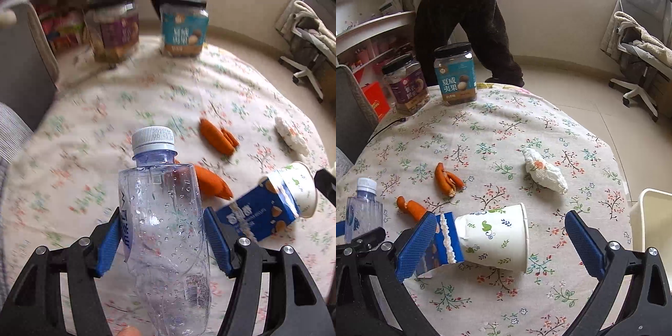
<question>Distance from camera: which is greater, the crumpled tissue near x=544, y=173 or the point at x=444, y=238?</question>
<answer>the crumpled tissue near x=544, y=173</answer>
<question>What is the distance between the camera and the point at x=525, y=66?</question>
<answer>48.7 inches</answer>
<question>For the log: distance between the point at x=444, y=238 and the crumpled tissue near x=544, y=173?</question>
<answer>6.2 inches</answer>
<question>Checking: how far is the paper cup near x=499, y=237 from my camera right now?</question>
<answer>5.9 inches</answer>
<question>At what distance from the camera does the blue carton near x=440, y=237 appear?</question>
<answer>5.5 inches</answer>
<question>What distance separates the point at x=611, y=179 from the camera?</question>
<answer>9.3 inches</answer>
